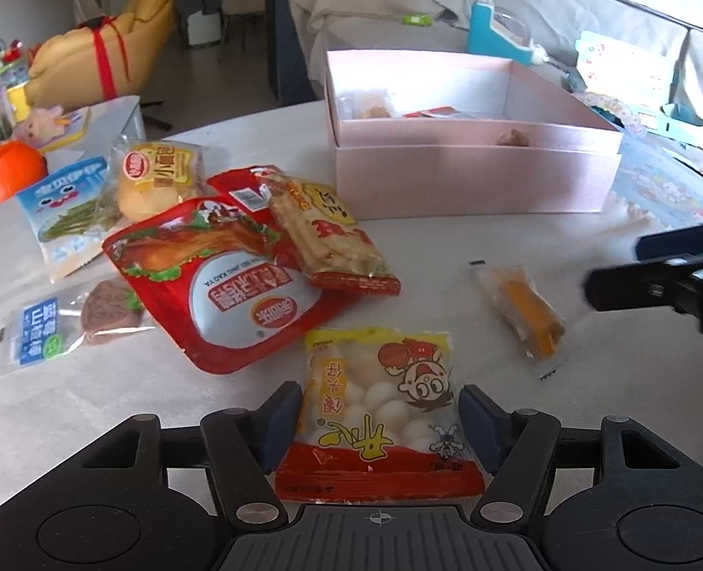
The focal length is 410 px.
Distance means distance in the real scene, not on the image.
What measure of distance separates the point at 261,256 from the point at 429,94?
0.285 metres

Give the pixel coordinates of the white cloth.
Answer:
(488, 481)

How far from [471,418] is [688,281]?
0.308 ft

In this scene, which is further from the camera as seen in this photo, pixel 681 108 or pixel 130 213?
pixel 681 108

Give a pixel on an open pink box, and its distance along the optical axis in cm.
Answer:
(477,183), 24.5 cm

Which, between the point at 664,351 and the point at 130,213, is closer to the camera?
the point at 664,351

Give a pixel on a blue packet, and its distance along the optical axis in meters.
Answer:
(64,210), 0.243 meters

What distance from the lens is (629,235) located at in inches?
9.81

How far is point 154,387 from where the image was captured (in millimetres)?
169

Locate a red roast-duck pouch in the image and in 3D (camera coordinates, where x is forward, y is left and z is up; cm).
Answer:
(217, 282), at (18.3, 6.1, 0.2)

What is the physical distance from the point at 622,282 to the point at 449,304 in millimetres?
87

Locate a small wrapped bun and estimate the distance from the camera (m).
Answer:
[156, 177], 0.234 m

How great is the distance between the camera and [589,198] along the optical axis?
259 millimetres

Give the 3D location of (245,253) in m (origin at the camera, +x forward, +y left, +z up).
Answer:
(0.201, 0.053, 0.016)

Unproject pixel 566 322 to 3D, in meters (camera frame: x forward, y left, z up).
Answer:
(0.194, -0.111, -0.019)

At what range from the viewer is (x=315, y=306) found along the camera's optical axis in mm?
194

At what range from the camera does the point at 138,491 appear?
0.061 metres

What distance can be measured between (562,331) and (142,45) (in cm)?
186.2

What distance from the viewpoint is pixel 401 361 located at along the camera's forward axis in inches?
6.35

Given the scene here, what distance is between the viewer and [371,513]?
0.199 feet

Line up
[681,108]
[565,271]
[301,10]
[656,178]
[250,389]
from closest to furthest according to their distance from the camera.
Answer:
[250,389] → [565,271] → [656,178] → [681,108] → [301,10]

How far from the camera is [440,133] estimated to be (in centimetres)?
22.3
